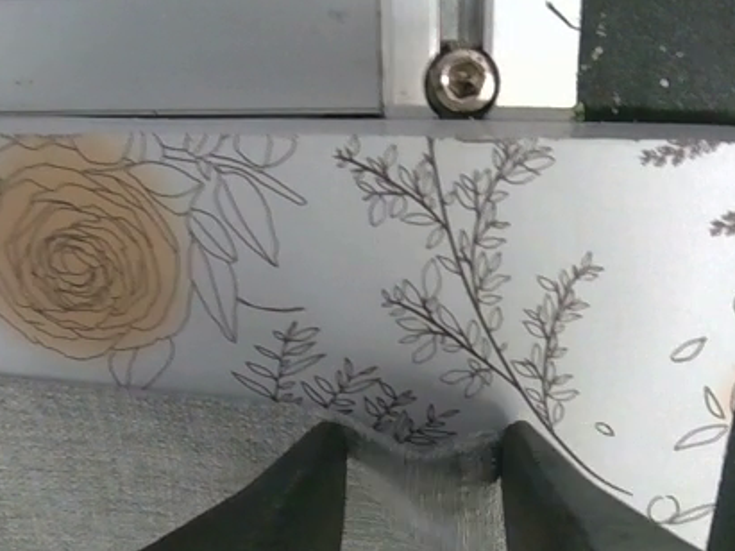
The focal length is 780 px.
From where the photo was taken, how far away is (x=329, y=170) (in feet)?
0.437

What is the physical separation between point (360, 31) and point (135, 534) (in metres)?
0.108

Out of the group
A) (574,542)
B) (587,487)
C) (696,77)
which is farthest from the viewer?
(696,77)

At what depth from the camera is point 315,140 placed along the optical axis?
132 millimetres

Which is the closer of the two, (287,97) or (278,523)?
(278,523)

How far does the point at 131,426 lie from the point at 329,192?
2.40 inches

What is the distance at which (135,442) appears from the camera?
6.00 inches

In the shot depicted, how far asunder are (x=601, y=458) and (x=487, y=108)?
0.071m

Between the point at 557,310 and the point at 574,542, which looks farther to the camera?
the point at 557,310

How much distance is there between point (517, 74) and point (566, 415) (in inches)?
2.52

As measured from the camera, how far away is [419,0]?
0.136 metres

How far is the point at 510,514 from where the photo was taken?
0.410 ft

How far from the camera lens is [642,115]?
139 mm

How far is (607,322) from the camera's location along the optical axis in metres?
0.138

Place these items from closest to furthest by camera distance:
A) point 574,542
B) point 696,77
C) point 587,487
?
1. point 574,542
2. point 587,487
3. point 696,77

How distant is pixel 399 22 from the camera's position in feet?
0.450

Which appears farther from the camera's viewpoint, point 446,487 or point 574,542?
point 446,487

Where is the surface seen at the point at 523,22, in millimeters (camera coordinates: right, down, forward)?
(27, -44, 137)

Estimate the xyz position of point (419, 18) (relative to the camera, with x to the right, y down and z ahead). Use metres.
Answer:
(0.009, -0.044, 0.137)

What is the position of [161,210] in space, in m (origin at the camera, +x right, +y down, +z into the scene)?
(-0.035, -0.011, 0.138)

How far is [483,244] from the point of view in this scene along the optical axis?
0.135 meters

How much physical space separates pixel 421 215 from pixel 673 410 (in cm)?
6.2
